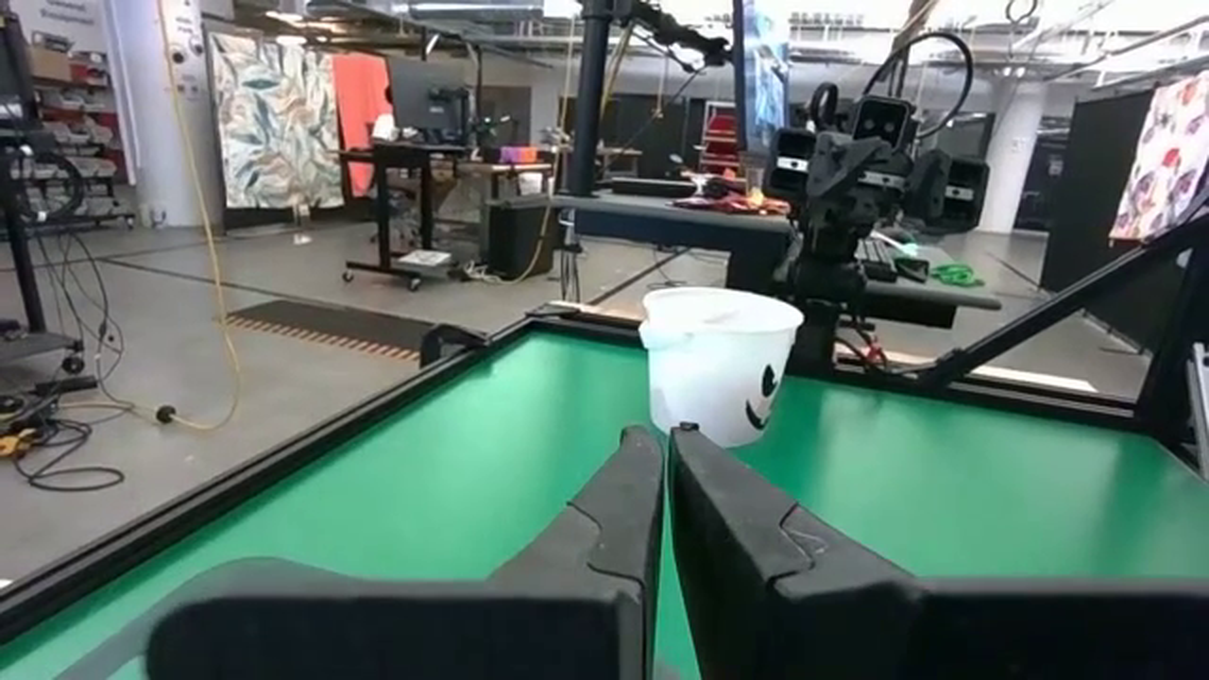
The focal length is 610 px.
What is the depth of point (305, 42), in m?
5.513
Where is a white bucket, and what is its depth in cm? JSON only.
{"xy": [715, 331], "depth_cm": 50.5}
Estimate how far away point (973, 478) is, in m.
0.523
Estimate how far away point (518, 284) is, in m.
4.597
